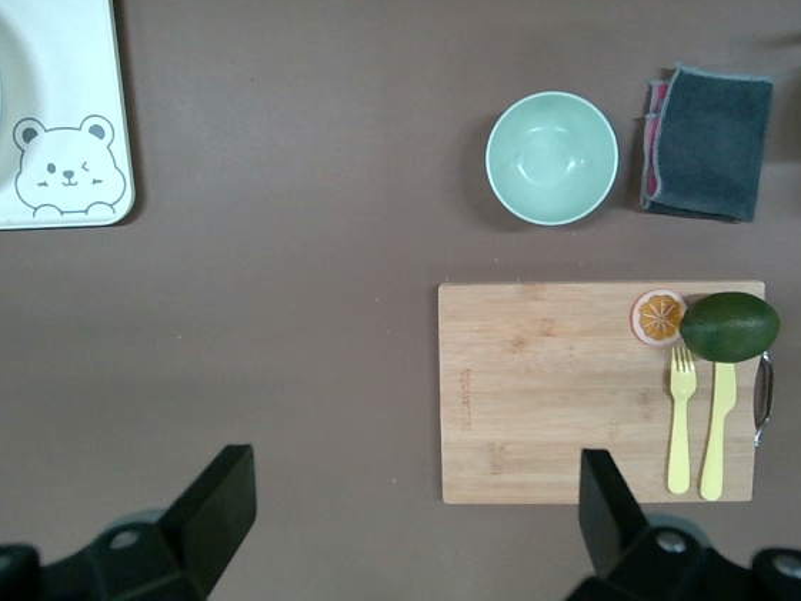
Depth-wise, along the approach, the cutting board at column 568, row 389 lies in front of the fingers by 15.6 in.
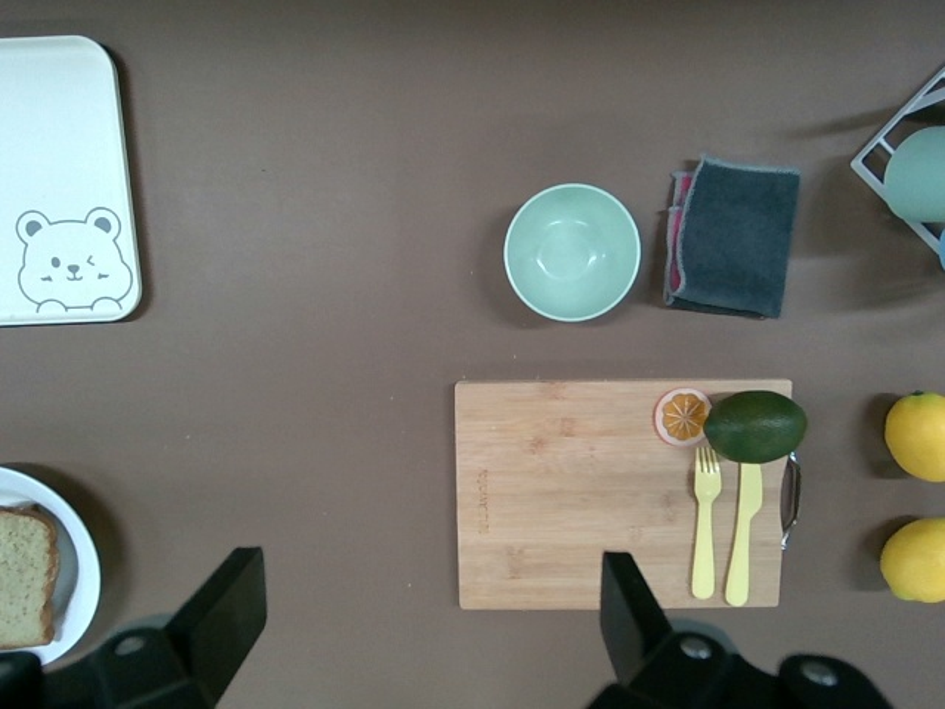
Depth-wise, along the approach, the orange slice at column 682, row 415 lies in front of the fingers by 15.2 in.
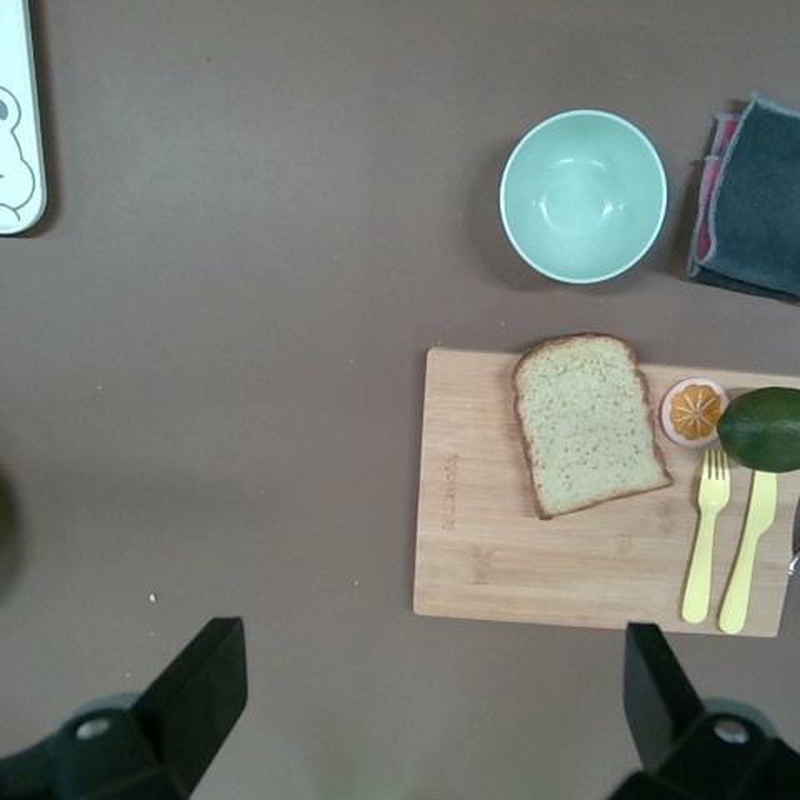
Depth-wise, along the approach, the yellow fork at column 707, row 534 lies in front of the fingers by 14.9 in.
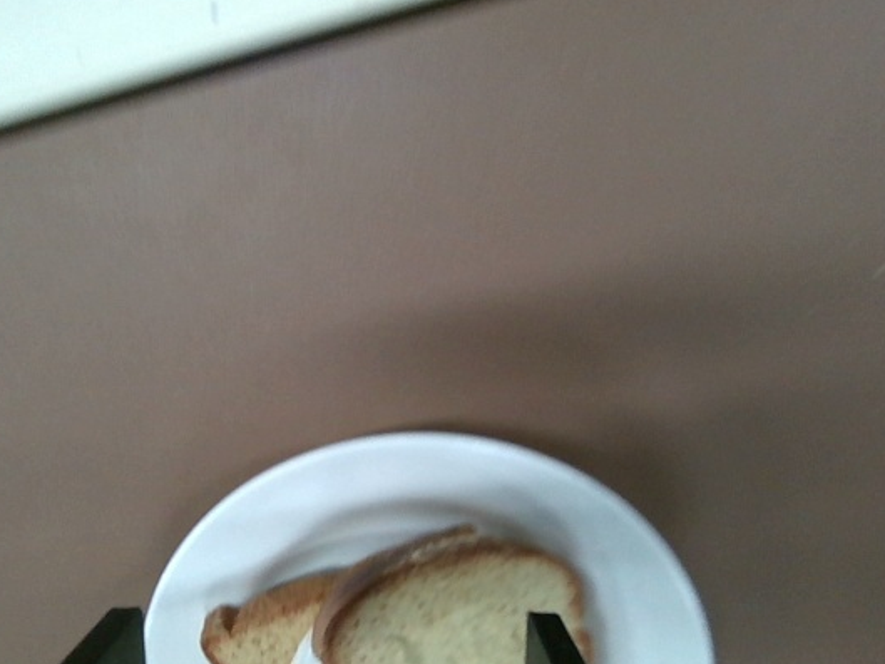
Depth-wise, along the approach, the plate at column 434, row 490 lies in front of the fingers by 3.2 in.
